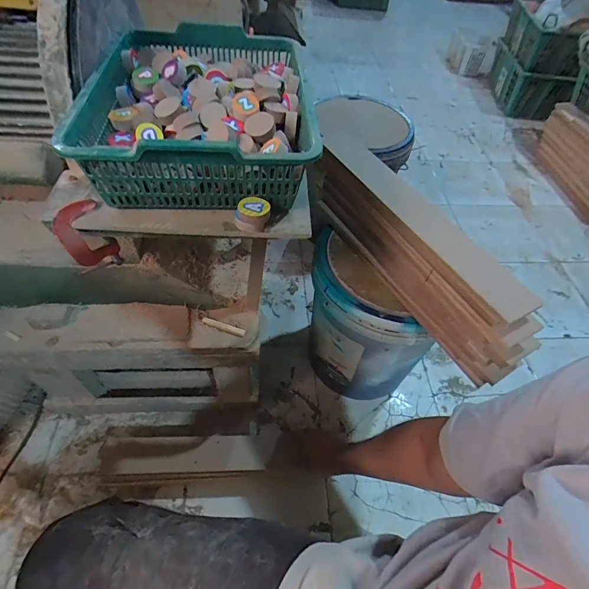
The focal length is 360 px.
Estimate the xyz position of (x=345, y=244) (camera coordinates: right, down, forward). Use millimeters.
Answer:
(98, -95, 694)

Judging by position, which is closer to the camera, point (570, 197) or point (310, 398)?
point (310, 398)

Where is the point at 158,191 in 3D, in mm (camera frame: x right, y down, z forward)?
(-133, -100, 353)

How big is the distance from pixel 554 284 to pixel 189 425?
123.4 centimetres

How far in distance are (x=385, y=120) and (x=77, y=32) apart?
2.697 ft

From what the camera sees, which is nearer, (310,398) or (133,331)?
(133,331)

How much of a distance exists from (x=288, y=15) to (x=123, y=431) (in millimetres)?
1637

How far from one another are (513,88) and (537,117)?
0.791 feet

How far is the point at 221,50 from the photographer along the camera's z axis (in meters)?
0.489

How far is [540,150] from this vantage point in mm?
1609

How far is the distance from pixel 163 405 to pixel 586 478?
75.2cm

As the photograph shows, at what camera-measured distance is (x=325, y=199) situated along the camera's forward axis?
2.369 ft

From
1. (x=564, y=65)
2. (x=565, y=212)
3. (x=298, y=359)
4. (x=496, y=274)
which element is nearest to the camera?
(x=298, y=359)

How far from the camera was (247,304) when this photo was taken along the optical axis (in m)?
0.639

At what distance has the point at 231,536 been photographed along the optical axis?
41.3 centimetres

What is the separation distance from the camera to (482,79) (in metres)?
2.263

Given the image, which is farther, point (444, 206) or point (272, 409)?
point (444, 206)

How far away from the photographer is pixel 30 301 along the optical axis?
1.991 ft

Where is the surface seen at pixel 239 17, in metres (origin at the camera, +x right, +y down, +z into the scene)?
(-0.160, -0.804, 1.053)

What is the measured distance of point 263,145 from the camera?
36.4 cm

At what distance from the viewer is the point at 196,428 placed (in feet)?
2.768

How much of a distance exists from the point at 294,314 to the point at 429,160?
3.554ft

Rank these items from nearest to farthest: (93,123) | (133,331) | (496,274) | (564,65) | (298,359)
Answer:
(93,123), (133,331), (298,359), (496,274), (564,65)
